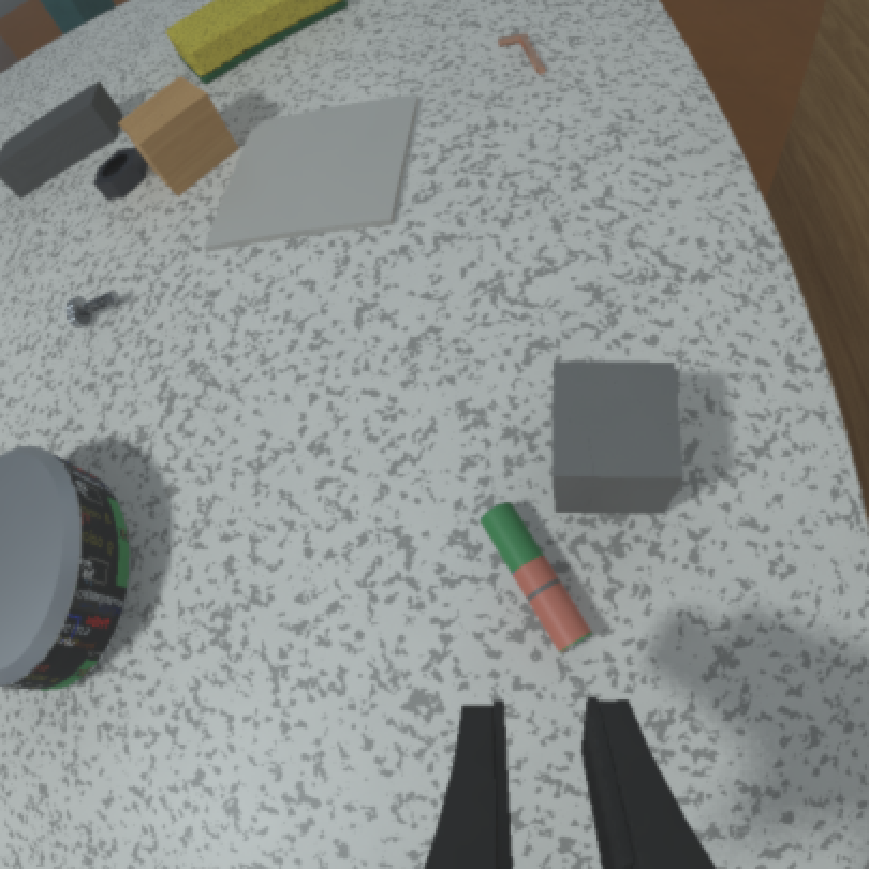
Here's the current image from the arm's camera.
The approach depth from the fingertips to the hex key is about 227 millimetres.
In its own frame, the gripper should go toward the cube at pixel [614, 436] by 22 millimetres to the right and 35 millimetres up.
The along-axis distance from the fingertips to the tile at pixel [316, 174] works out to 186 millimetres.
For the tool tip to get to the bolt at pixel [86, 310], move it 185 millimetres to the left, 72 millimetres up and 158 millimetres forward.
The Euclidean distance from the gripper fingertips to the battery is 61 millimetres.
